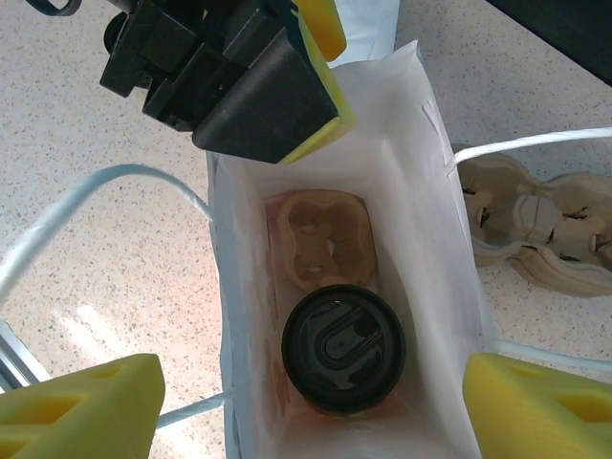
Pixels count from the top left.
Input: If the cardboard carrier is ranked as more distant from the camera than the takeout coffee, is that ranking wrong or correct?
(1) wrong (2) correct
Output: 2
Input: Would it be incorrect to say the takeout coffee sits farther from the lens than the cardboard carrier?
(1) no (2) yes
Output: 2
